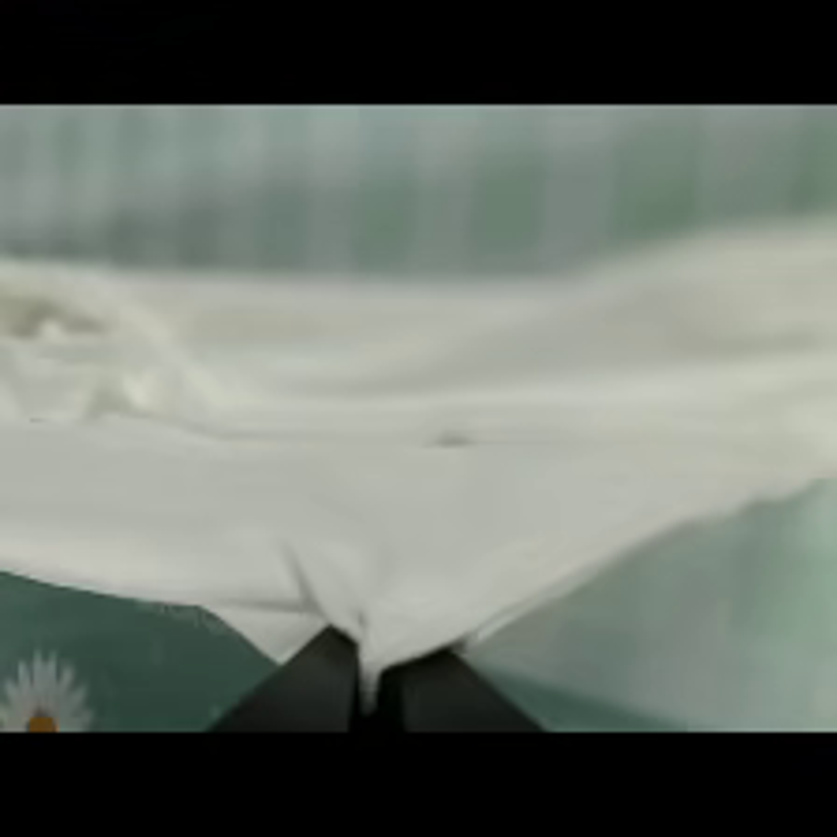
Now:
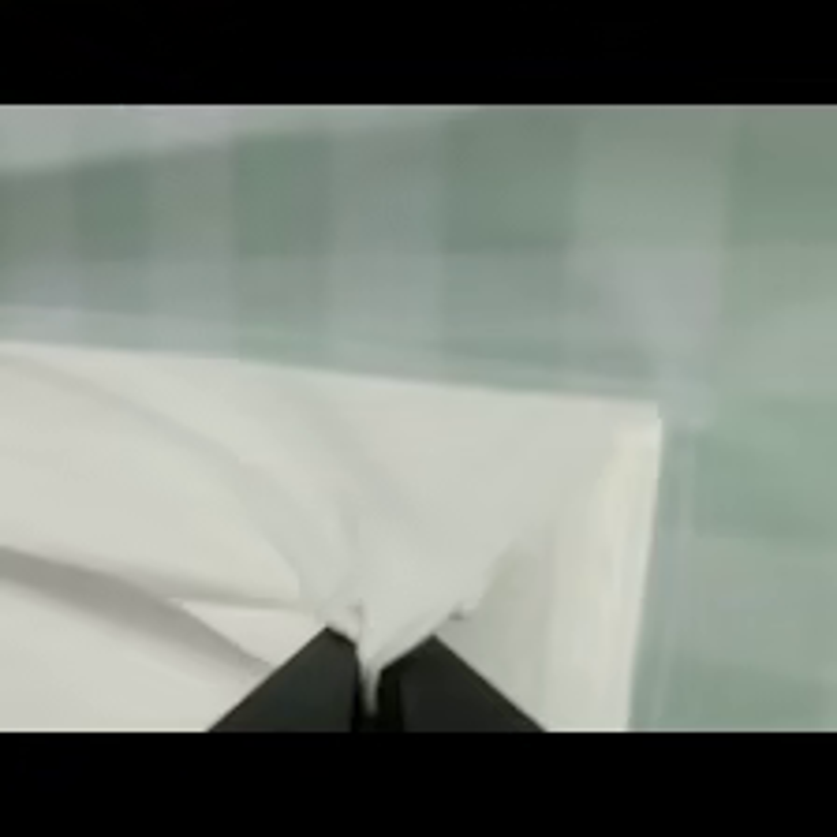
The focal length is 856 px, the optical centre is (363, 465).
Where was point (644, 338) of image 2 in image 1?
out of view
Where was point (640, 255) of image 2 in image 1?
out of view
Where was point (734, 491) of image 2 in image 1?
out of view
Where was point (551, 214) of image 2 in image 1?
out of view
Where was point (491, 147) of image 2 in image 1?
out of view
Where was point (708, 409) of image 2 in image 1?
out of view
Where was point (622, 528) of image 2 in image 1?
out of view
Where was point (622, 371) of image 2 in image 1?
out of view
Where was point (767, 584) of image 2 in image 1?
out of view
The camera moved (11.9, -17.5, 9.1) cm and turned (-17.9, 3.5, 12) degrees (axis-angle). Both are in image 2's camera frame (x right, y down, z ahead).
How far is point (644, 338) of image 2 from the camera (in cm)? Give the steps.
Match in image 1: out of view, so can't triangulate
Estimated depth ≈ 22.6 cm
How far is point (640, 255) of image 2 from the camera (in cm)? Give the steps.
Match in image 1: out of view, so can't triangulate
Estimated depth ≈ 22.1 cm
